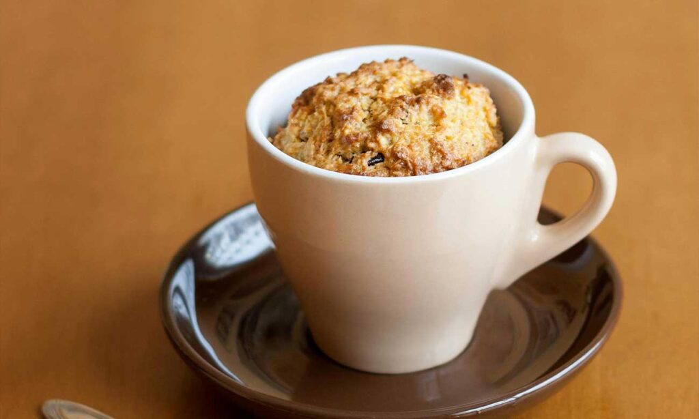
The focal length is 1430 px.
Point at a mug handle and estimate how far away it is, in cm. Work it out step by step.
Location: (573, 225)
Endpoints: (506, 286), (594, 140)
Span in the image = sqrt((594 - 506)^2 + (286 - 140)^2) = 170 px
Physical span ≈ 5.3 cm
Depth = focal length * physical span / span in the image = 1430 * 5.3 / 170 = 44.6 cm
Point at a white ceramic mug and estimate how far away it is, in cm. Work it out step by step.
Location: (411, 227)
Endpoints: (274, 243), (616, 185)
Span in the image = sqrt((616 - 274)^2 + (243 - 185)^2) = 347 px
Physical span ≈ 10.5 cm
Depth = focal length * physical span / span in the image = 1430 * 10.5 / 347 = 43.3 cm
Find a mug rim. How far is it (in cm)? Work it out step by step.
Location: (356, 178)
Endpoints: (245, 119), (532, 111)
Span in the image = sqrt((532 - 245)^2 + (119 - 111)^2) = 287 px
Physical span ≈ 8.7 cm
Depth = focal length * physical span / span in the image = 1430 * 8.7 / 287 = 43.3 cm
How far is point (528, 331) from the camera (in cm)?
46.2
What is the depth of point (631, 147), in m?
0.601
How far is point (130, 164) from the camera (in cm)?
60.0
